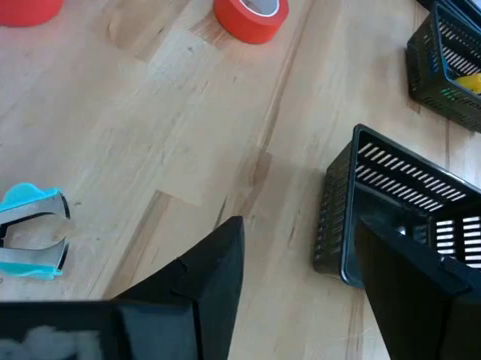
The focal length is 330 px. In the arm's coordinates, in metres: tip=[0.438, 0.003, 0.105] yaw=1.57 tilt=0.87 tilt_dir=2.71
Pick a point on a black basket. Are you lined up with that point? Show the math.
Black basket: at (390, 189)
Going straight down, the gripper lands at: (211, 274)
Gap right in the picture ≈ 0.152 m
Gap up in the picture ≈ 0.079 m
Picture right, in the arm's axes = (cos(yaw), sin(yaw)) = (cos(1.57), sin(1.57)) = (0.001, 1.000)
Picture up, in the arm's axes = (-sin(yaw), cos(yaw)) = (-1.000, 0.001)
Move = gap right × picture right + gap up × picture up = 0.152 × (0.001, 1.000) + 0.079 × (-1.000, 0.001) = (-0.079, 0.152) m
New position = tip + move = (0.438, 0.003) + (-0.079, 0.152) = (0.359, 0.155) m
Length of the move = √((-0.079)² + 0.152²) = 0.171 m
Lined up (within 0.02 m)? 0.171 ≥ 0.02, so no
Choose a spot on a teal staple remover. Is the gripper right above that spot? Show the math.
Teal staple remover: at (29, 203)
Going straight down, the gripper lands at: (211, 274)
Gap right in the picture ≈ -0.098 m
Gap up in the picture ≈ 0.024 m
Picture right, in the arm's axes = (cos(yaw), sin(yaw)) = (cos(1.57), sin(1.57)) = (0.001, 1.000)
Picture up, in the arm's axes = (-sin(yaw), cos(yaw)) = (-1.000, 0.001)
Move = gap right × picture right + gap up × picture up = -0.098 × (0.001, 1.000) + 0.024 × (-1.000, 0.001) = (-0.024, -0.098) m
New position = tip + move = (0.438, 0.003) + (-0.024, -0.098) = (0.414, -0.095) m
Length of the move = √((-0.024)² + (-0.098)²) = 0.101 m
Lined up (within 0.02 m)? 0.101 ≥ 0.02, so no
